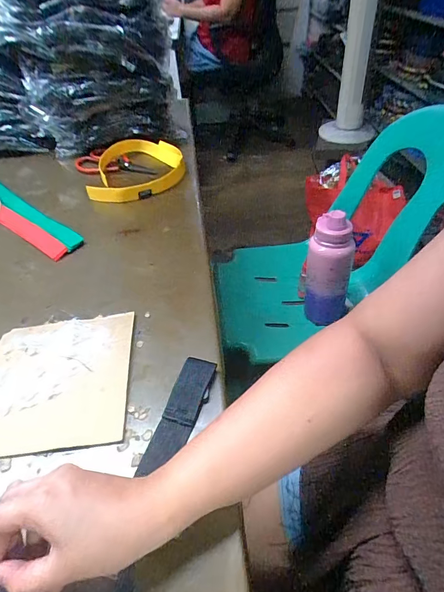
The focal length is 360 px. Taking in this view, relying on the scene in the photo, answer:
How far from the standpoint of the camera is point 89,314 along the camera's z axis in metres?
0.44

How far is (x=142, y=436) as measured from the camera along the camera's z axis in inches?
12.92

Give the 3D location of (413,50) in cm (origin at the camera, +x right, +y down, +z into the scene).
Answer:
(78.7, -100.9, 146.0)

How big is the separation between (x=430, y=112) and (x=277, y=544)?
77.3 cm

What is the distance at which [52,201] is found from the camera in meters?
0.86

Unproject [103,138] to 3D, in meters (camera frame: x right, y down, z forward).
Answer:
(-0.253, -0.337, 0.762)

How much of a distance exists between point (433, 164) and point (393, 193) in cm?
69.2

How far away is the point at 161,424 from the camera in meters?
0.34

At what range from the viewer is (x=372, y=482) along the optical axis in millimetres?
308

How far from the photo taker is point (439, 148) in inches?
26.36

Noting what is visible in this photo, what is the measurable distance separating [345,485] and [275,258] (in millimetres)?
673

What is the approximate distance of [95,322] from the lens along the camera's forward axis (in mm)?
428

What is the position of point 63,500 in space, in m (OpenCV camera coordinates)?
(-0.102, 0.131, 0.229)

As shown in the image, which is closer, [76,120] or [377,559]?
[377,559]

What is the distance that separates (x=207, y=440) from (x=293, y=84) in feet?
9.21

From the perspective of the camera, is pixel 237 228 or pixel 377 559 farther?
pixel 237 228

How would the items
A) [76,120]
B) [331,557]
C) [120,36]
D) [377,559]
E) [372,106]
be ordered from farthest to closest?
1. [372,106]
2. [76,120]
3. [120,36]
4. [331,557]
5. [377,559]

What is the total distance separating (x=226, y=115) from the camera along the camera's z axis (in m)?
2.33

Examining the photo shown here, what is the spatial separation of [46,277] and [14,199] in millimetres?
246

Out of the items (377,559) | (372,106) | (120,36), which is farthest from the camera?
(372,106)

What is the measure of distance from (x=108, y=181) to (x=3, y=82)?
0.969 ft

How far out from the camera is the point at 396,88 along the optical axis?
4.988 feet

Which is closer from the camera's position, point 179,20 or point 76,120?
point 76,120
